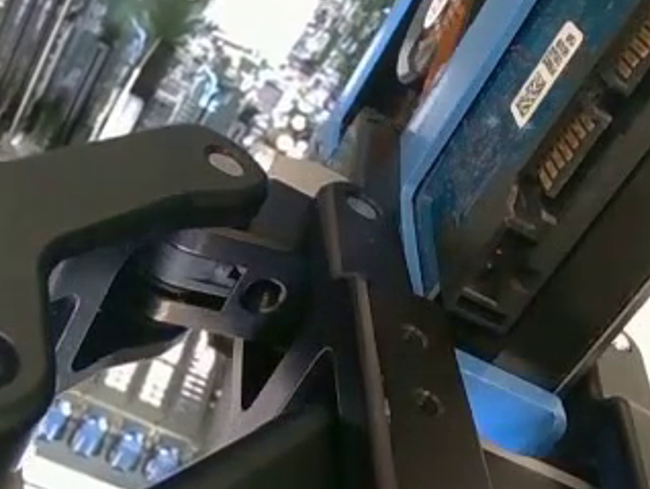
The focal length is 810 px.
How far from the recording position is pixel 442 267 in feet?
0.389

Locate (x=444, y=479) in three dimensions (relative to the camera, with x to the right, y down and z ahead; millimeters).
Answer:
(12, 23, 78)

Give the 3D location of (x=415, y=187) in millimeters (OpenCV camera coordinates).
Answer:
(16, -10, 137)

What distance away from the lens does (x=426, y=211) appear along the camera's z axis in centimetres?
13.1

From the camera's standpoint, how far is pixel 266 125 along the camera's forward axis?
465 millimetres

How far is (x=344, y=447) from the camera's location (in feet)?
0.277

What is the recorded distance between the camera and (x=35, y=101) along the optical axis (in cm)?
46.6

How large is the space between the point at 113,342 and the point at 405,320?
38mm

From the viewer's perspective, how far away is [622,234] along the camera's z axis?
103 mm

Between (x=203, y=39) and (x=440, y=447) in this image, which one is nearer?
(x=440, y=447)

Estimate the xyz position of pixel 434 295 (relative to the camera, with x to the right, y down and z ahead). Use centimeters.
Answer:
(1.6, 0.7, 11.6)

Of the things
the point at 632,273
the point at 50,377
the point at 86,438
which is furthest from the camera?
the point at 86,438

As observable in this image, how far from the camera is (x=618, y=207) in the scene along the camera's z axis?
4.03 inches

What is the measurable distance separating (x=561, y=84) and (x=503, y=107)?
0.046 ft

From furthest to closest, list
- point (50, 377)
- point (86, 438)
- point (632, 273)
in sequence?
1. point (86, 438)
2. point (632, 273)
3. point (50, 377)

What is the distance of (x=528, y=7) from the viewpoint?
0.408 feet

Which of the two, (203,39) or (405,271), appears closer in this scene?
(405,271)

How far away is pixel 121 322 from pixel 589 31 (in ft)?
0.241

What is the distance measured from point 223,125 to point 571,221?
14.87 inches

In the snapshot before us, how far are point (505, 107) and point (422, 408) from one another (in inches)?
2.09

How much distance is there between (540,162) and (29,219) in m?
0.064

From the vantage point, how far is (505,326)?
0.112 metres

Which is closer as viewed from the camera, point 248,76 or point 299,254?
point 299,254
